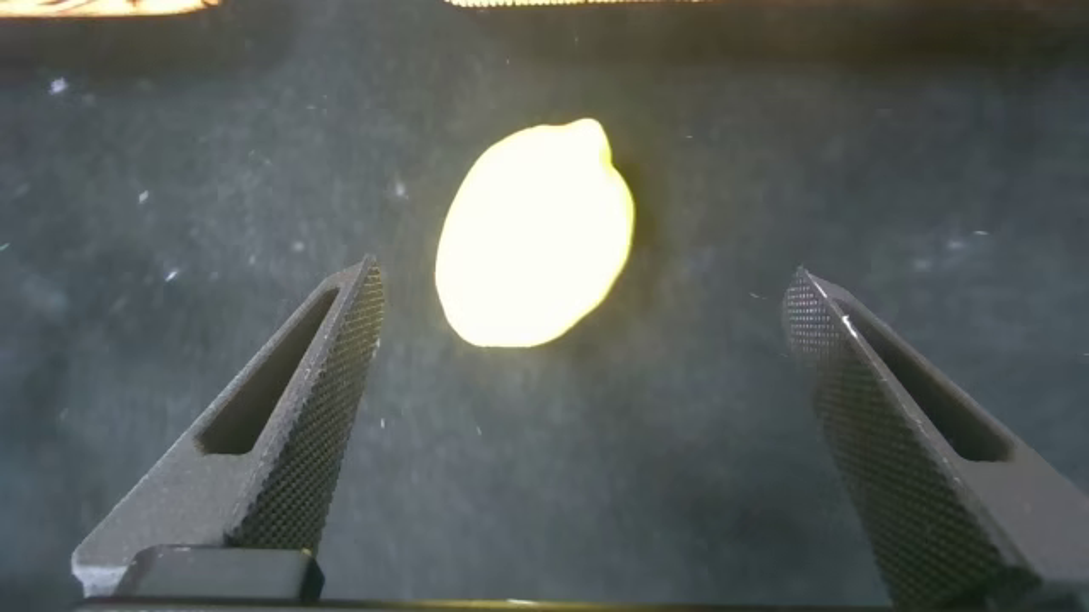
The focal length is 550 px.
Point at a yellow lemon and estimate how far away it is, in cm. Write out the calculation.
Position in the image: (535, 243)
Edges: (435, 277), (630, 196)
Size in pixels = sqrt((630 - 435)^2 + (277 - 196)^2) = 211 px
Real size ≈ 7.5 cm
Distance from the camera = focal length * real size / size in pixels = 550 * 7.5 / 211 = 19.5 cm
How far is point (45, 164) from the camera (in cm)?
24.7
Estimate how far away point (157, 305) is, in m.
0.257
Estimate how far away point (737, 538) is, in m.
0.252
